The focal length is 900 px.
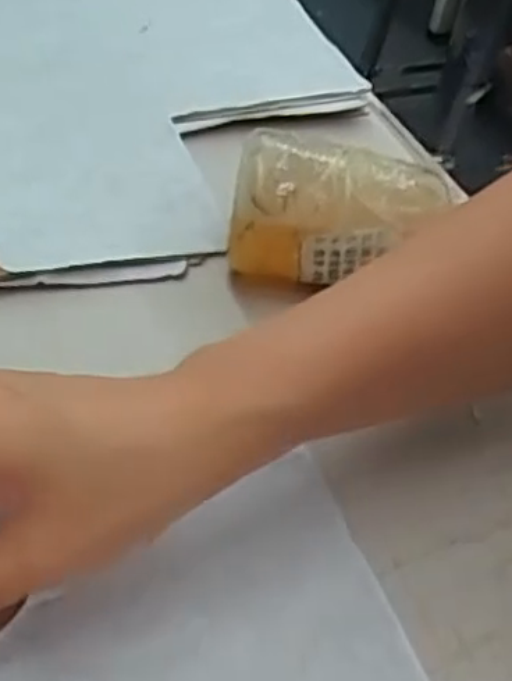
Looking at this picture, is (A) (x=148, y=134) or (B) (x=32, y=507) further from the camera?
(A) (x=148, y=134)

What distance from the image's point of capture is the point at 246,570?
328 millimetres

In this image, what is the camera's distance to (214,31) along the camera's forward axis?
1.896 ft

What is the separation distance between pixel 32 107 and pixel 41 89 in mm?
17

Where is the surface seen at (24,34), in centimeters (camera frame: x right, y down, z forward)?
(-14.2, -18.8, 53.4)

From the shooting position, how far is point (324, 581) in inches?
12.87

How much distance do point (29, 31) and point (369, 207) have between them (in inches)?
10.61

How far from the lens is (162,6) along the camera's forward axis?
581mm

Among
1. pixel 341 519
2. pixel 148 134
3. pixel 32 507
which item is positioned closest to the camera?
pixel 32 507

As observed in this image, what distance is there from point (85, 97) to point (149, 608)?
1.017 feet

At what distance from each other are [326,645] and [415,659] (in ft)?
0.10

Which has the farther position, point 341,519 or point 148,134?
point 148,134

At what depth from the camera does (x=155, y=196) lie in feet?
1.52

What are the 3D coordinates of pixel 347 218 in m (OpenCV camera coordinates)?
(0.038, -0.053, 0.392)

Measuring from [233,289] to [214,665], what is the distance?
18.0 centimetres

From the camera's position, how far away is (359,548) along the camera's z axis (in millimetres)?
338

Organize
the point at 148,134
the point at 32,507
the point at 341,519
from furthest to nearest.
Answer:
1. the point at 148,134
2. the point at 341,519
3. the point at 32,507

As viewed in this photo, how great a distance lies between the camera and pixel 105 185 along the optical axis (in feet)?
1.51

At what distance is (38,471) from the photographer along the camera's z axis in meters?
0.26

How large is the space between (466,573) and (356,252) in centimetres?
14.1

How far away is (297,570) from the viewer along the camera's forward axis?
0.33 m

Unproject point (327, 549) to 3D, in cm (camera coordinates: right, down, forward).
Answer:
(2.5, 7.7, 33.7)
